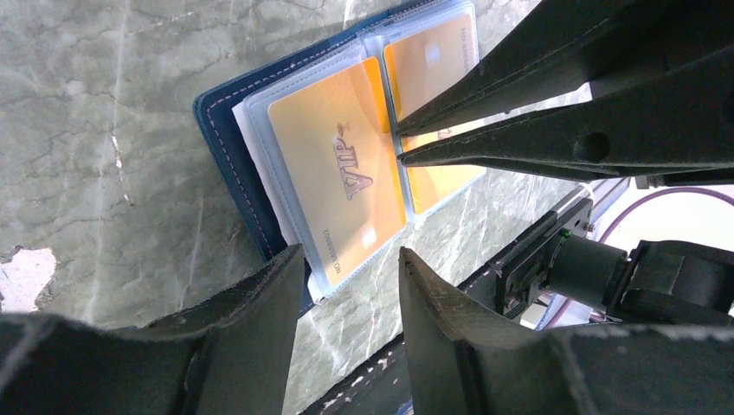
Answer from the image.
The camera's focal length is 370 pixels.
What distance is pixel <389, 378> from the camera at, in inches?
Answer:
From the viewpoint of this photo, pixel <389, 378> is 10 inches away.
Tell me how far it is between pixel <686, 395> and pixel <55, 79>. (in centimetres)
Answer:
Between pixel <686, 395> and pixel <55, 79>, the distance is 14 centimetres.
